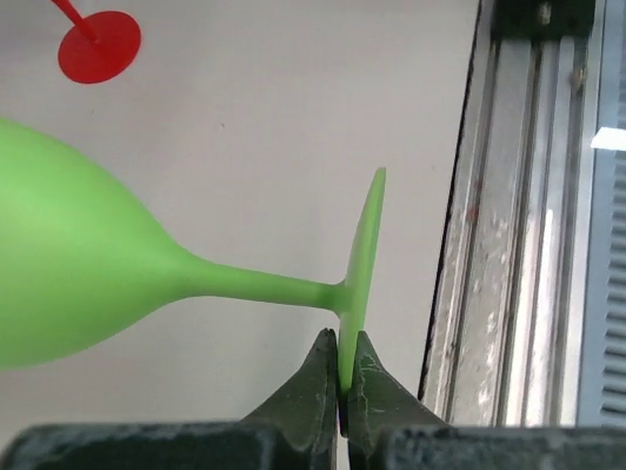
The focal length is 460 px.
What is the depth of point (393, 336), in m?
0.289
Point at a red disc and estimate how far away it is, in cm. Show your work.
Pixel: (90, 61)
Edges: (65, 74), (134, 20)
Size in pixels = √((134 - 65)² + (74 - 20)²) = 88 px
Actual size ≈ 7.5 cm
Distance from the camera = focal length × actual size / size in pixels = 460 × 7.5 / 88 = 39.2 cm
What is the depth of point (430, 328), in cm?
29.1
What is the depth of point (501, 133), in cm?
31.9
